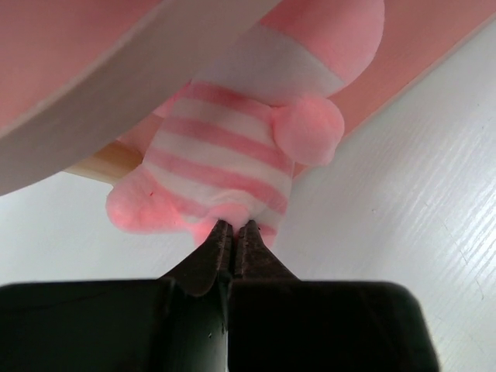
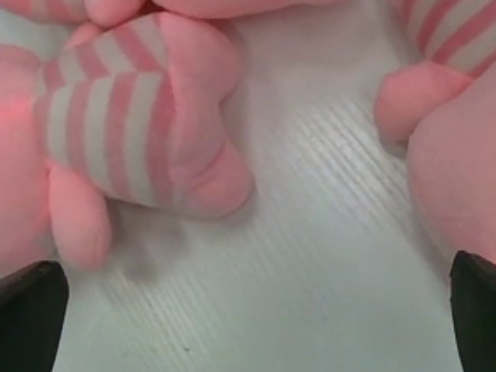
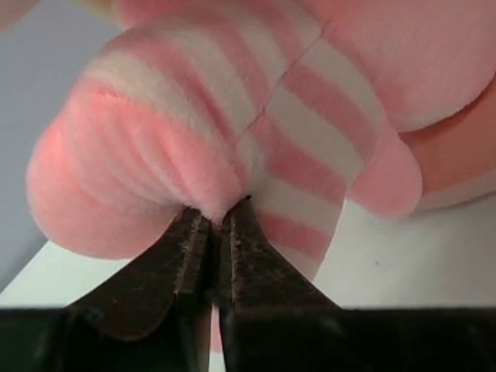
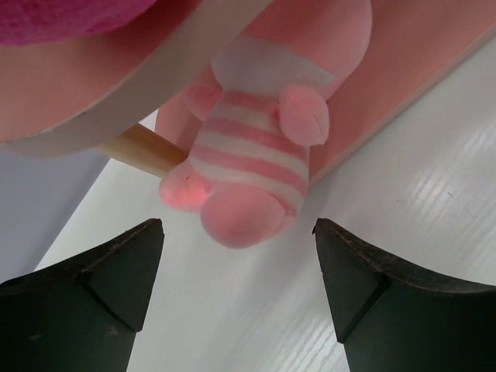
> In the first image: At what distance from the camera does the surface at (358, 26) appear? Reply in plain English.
Close to 11.6 centimetres.
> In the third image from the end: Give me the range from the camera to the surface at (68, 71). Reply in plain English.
The camera is 29.7 centimetres from the surface at (68, 71).
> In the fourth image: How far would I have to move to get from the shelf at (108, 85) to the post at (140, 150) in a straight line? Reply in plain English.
Close to 13.4 centimetres.
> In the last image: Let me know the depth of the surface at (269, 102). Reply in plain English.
Estimated at 16.9 centimetres.
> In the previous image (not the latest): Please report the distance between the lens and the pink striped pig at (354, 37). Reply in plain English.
I'd say 15.8 centimetres.
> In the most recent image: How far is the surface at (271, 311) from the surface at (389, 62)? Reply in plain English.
It comes to 20.6 centimetres.
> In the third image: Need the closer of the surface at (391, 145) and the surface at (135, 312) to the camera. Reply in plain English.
the surface at (135, 312)
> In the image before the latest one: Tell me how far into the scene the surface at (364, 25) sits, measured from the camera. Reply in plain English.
Looks like 15.8 centimetres.
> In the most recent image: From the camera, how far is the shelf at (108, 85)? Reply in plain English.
Depth: 8.0 centimetres.
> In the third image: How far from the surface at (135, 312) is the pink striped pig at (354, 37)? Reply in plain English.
I'd say 11.2 centimetres.
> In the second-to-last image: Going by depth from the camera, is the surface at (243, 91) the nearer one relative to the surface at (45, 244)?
yes
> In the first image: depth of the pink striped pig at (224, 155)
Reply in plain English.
I'd estimate 14.4 centimetres.
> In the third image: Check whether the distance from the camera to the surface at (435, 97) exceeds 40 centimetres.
no
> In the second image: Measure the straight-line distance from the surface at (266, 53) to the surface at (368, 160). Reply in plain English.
8.0 centimetres or so.
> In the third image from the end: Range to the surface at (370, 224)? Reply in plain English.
I'd estimate 32.3 centimetres.
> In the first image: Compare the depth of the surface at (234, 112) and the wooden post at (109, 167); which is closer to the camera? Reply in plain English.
The surface at (234, 112).
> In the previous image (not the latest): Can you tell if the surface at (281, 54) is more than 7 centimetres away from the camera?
yes
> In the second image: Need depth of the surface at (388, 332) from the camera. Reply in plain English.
Maybe 31.0 centimetres.
